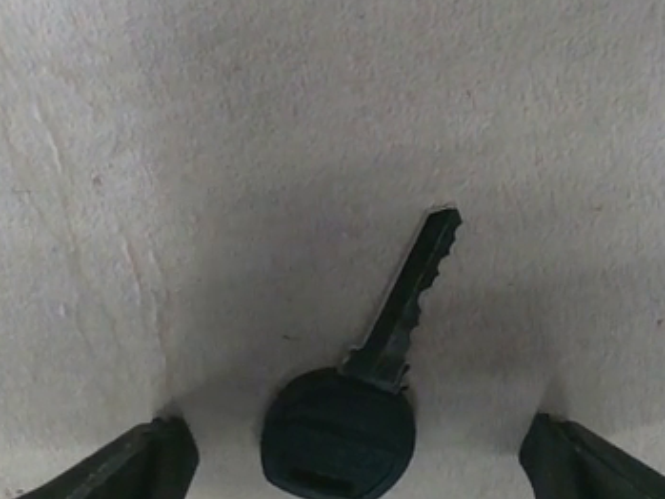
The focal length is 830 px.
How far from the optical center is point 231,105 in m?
0.118

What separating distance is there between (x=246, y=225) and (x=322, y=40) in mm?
31

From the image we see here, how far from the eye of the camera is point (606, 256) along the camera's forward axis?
0.419 feet

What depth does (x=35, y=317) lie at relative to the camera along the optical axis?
0.461 ft

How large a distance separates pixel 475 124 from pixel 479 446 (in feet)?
0.211

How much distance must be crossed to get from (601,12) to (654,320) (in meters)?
0.053

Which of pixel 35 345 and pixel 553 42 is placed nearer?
pixel 553 42

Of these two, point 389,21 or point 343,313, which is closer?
point 389,21

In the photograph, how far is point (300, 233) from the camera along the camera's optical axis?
129 mm

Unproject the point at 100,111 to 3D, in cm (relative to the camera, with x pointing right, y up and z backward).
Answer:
(-3.3, 2.0, -12.0)

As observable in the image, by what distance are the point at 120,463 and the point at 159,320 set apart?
0.093ft

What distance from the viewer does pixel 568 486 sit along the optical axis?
0.128m

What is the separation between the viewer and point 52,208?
0.424 feet

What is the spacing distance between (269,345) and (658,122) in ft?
0.233

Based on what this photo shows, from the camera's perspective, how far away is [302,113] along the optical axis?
118 mm

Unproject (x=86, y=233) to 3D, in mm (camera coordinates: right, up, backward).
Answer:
(-38, 2, -131)

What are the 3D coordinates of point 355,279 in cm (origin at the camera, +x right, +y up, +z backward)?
(0.4, -0.5, -13.3)

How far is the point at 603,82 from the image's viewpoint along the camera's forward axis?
4.45 inches

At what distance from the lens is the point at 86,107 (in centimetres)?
12.0

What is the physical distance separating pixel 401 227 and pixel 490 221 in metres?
0.014

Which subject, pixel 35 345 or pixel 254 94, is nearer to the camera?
pixel 254 94
